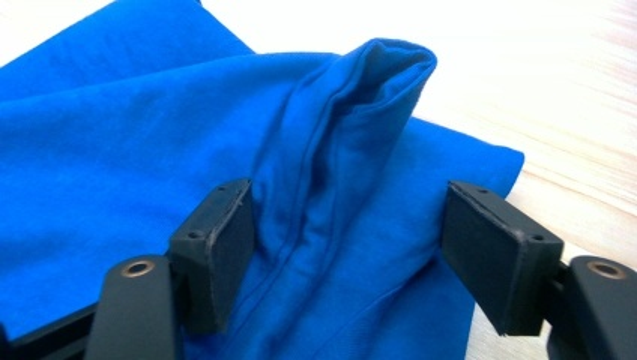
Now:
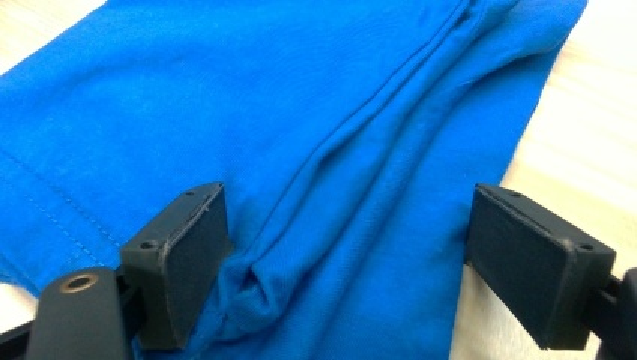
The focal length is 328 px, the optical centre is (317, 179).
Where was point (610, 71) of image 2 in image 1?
hidden
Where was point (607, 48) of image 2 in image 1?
hidden
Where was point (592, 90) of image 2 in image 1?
hidden
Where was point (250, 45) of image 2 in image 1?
out of view
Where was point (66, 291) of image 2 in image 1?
on the gripper
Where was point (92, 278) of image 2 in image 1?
on the gripper
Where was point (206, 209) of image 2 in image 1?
on the gripper
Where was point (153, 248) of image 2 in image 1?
on the gripper
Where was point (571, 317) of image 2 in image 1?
on the gripper
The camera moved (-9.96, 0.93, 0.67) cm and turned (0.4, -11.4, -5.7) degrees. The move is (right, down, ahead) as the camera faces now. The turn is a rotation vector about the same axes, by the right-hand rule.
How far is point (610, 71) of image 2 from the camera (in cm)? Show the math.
In image 1: hidden, so can't triangulate
Depth: about 13.8 cm
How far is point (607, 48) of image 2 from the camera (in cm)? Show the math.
In image 1: hidden, so can't triangulate
Depth: about 14.5 cm
